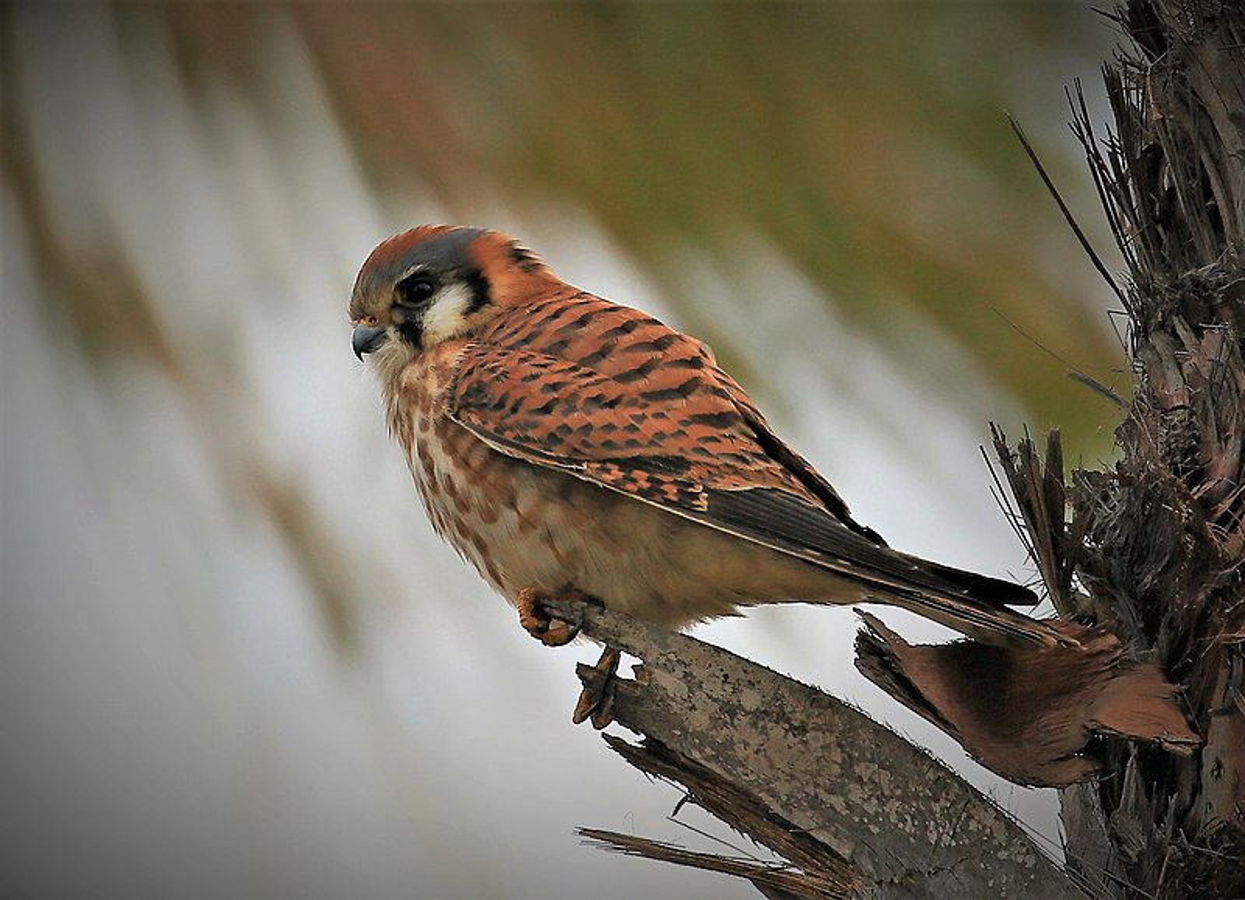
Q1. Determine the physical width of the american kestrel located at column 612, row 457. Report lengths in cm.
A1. Probably around 9 centimeters.

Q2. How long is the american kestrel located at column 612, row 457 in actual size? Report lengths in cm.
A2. Approximately 22 centimeters.

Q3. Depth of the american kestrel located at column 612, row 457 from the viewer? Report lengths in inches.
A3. That's 24 inches.

